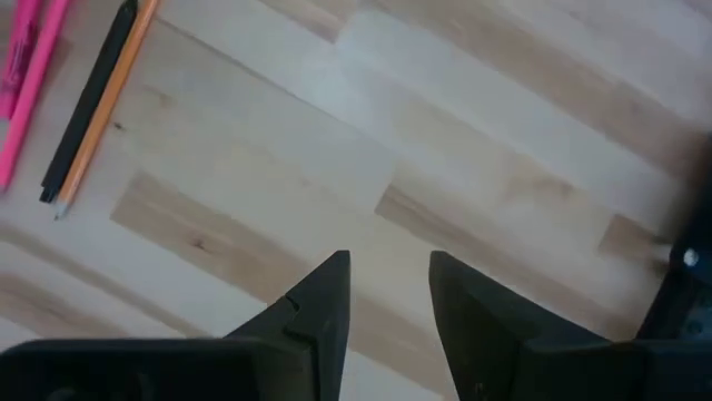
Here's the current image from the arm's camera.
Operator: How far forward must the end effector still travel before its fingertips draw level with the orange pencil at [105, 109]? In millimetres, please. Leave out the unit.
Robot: 145
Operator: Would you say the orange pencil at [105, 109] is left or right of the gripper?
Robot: left
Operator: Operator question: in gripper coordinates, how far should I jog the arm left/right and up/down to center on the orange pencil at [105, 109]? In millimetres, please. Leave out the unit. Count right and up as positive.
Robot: -176, 30
